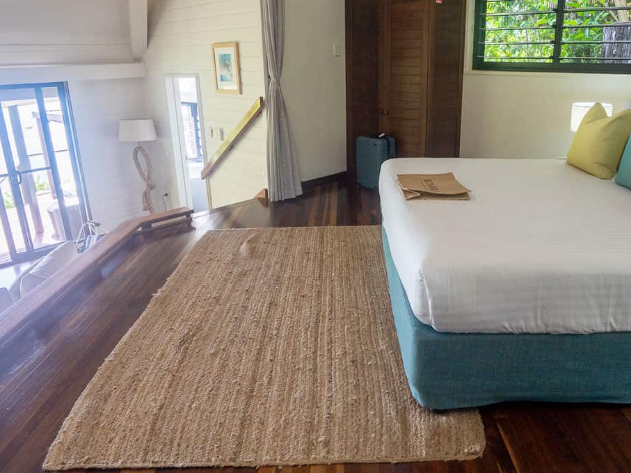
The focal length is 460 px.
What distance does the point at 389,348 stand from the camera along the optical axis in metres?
2.11

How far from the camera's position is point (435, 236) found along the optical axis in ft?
5.66

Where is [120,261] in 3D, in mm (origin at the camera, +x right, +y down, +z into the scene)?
(-1225, 144, 3226)

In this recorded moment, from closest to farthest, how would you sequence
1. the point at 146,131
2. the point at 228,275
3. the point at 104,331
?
the point at 104,331 < the point at 228,275 < the point at 146,131

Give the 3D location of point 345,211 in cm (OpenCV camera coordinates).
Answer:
(27, -22, 395)

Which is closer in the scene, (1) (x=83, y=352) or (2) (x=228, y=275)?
(1) (x=83, y=352)

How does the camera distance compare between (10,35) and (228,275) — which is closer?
(228,275)

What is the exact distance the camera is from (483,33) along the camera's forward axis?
412 centimetres

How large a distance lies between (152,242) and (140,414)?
5.96 ft

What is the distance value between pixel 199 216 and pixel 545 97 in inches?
124

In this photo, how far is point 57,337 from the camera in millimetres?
2419

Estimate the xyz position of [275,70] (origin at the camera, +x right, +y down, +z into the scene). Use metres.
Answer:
(-0.33, -1.46, 4.06)

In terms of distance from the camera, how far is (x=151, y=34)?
572 centimetres

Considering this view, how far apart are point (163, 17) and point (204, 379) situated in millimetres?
4723

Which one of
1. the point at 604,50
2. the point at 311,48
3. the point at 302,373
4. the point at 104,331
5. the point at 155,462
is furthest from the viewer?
the point at 311,48

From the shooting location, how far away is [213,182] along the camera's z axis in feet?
17.4

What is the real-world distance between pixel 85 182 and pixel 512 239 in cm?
597

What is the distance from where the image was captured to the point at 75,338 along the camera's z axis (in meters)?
2.40

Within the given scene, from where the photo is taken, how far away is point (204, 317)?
8.06 feet

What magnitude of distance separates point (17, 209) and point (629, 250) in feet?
21.8

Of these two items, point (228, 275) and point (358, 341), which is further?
point (228, 275)

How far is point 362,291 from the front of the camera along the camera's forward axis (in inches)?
102

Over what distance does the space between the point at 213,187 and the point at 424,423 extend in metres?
4.12
